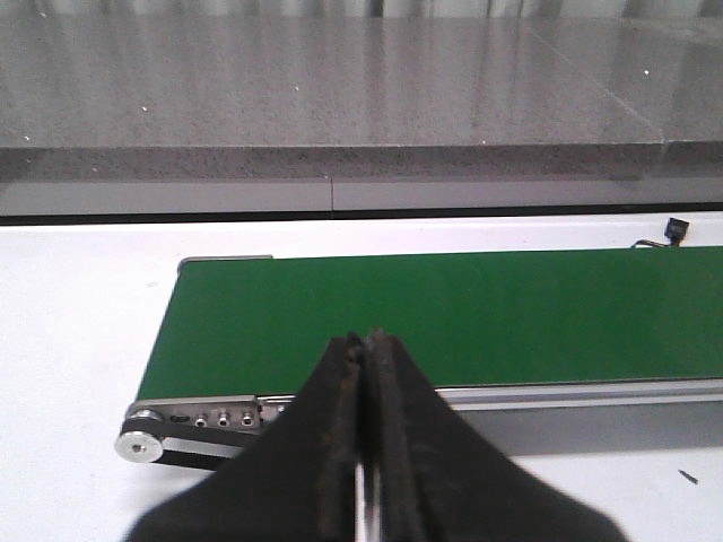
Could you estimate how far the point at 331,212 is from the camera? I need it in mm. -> Looks like 667 millimetres.
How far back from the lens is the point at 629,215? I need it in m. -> Around 0.680 metres.
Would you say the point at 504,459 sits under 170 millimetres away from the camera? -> Yes.
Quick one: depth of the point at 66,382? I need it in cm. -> Around 44.8 centimetres.
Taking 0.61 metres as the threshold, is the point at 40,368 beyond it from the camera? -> No.
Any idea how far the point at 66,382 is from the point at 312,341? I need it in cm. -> About 21.3 centimetres, straight-line.
